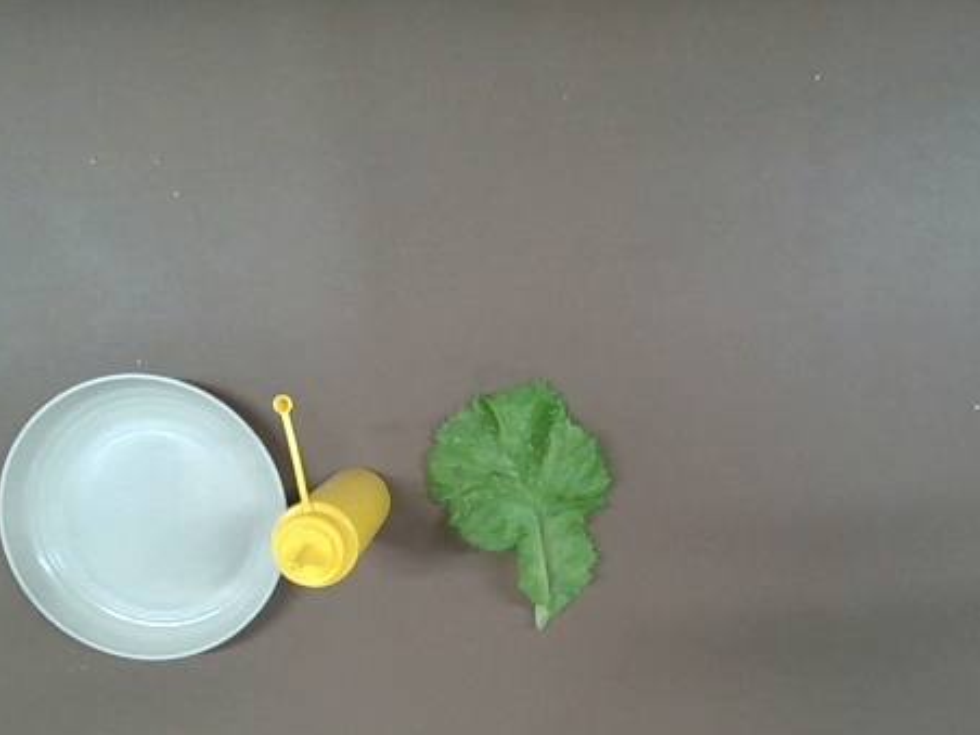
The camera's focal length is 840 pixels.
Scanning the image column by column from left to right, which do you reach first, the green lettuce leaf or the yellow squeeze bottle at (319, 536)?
the yellow squeeze bottle
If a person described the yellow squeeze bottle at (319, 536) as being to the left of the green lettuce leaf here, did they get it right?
yes
